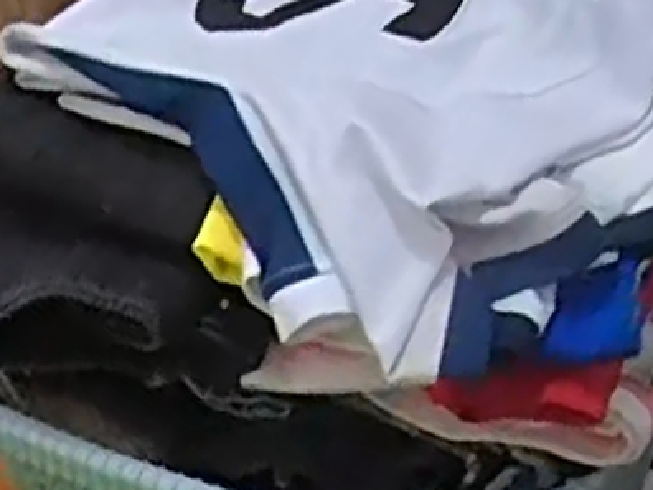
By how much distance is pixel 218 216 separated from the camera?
54.1 centimetres

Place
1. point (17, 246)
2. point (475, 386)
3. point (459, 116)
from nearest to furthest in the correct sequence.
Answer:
point (475, 386)
point (459, 116)
point (17, 246)

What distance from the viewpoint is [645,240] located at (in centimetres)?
50.4

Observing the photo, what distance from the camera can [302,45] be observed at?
60.0cm

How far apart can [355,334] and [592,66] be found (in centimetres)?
17.9

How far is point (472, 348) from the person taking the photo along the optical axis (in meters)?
0.500

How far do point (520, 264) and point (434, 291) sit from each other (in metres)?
0.038

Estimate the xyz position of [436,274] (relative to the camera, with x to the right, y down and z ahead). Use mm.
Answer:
(45, 12, 503)

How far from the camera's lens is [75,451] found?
0.605 meters

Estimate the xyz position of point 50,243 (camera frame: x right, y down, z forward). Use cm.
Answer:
(-13.6, -0.1, 60.7)

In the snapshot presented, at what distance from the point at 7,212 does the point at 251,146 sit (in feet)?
0.482

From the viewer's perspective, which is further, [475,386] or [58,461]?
[58,461]

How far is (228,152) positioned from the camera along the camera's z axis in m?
0.555

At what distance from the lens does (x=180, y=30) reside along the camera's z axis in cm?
64.9

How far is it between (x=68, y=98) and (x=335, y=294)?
19.1 cm

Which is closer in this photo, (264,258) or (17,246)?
(264,258)

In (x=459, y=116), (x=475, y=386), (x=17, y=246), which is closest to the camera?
(x=475, y=386)

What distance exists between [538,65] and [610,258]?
0.120m

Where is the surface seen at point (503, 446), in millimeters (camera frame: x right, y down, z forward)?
(81, 92, 567)

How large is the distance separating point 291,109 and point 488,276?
121 mm

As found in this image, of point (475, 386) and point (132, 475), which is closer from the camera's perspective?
point (475, 386)

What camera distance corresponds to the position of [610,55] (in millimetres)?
579

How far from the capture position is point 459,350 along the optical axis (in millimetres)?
501
